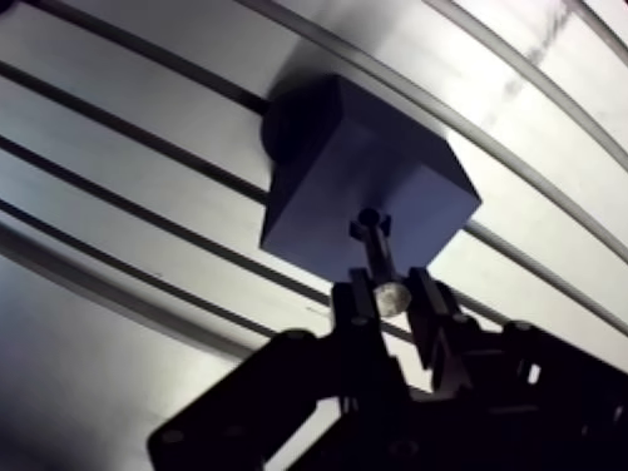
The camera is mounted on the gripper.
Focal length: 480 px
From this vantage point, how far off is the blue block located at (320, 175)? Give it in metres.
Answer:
about 0.200 meters
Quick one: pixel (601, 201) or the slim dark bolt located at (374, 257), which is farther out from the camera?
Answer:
pixel (601, 201)
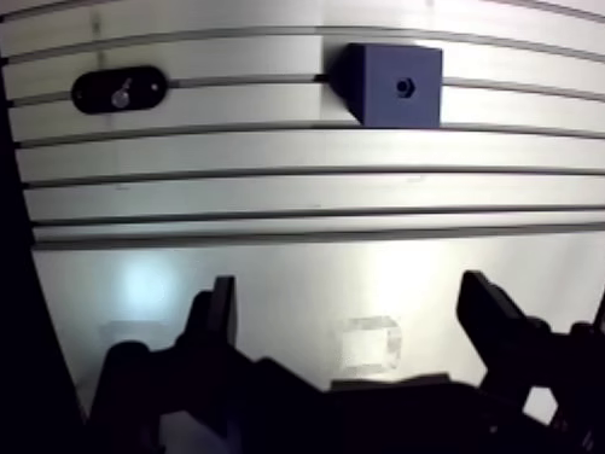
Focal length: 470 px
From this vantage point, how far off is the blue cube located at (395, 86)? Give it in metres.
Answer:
about 0.398 meters
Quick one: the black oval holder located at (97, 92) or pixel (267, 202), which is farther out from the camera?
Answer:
pixel (267, 202)
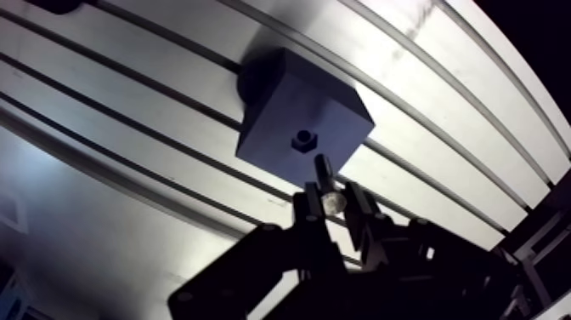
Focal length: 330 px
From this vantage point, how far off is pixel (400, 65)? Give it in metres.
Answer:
about 0.265 meters
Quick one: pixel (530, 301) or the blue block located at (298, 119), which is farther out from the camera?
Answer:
pixel (530, 301)
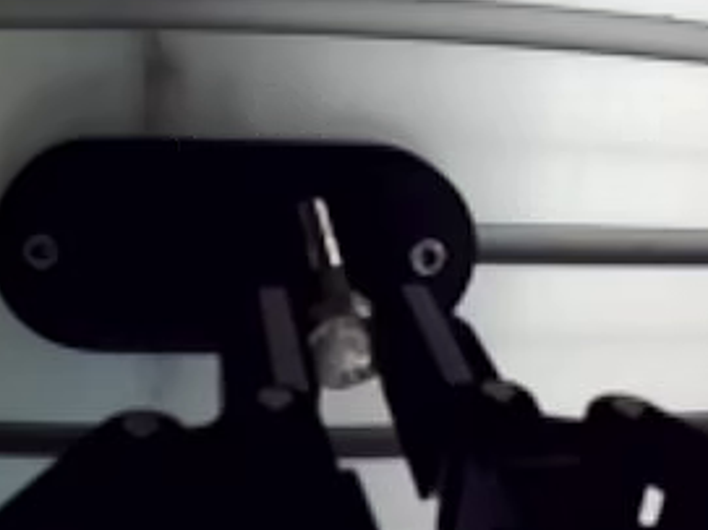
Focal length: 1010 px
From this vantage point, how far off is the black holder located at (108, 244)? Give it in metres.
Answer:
about 0.200 meters
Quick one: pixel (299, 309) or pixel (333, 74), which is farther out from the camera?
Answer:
pixel (333, 74)
